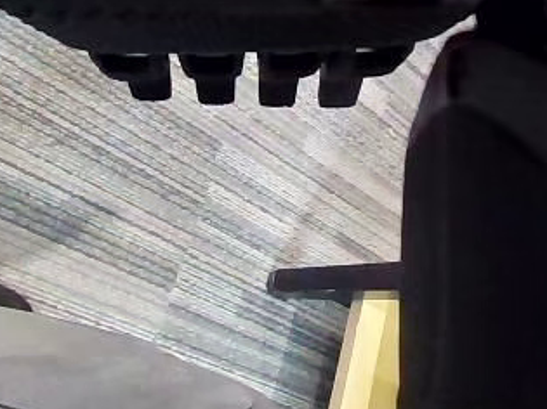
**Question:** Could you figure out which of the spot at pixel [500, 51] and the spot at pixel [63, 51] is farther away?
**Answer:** spot at pixel [63, 51]

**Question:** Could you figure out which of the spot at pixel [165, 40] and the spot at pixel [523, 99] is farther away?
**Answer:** spot at pixel [165, 40]

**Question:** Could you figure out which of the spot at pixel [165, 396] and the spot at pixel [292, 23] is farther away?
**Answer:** spot at pixel [165, 396]

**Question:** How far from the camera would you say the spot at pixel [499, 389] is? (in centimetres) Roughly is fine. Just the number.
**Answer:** 5

